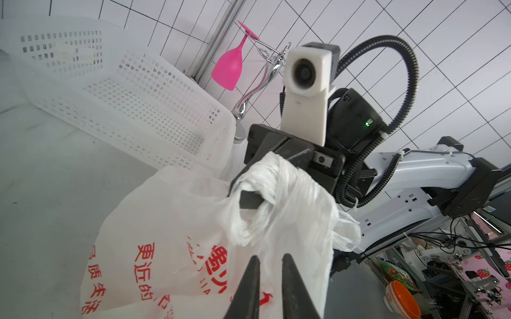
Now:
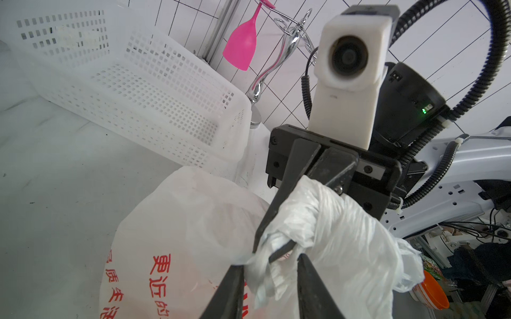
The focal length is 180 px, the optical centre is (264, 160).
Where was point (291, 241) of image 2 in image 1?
moved
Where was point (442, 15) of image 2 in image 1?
out of view
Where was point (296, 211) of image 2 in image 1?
moved
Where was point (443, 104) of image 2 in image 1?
moved
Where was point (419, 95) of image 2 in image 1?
moved
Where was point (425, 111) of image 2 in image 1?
moved
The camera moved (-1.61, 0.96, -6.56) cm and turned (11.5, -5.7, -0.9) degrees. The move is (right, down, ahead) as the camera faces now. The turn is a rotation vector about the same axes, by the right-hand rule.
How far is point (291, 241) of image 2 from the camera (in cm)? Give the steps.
Match in image 1: it moved, so can't triangulate
Depth by eye ≈ 9.1 cm
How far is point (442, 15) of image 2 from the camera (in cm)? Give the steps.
Match in image 1: out of view, so can't triangulate
Depth by eye ≈ 50.1 cm
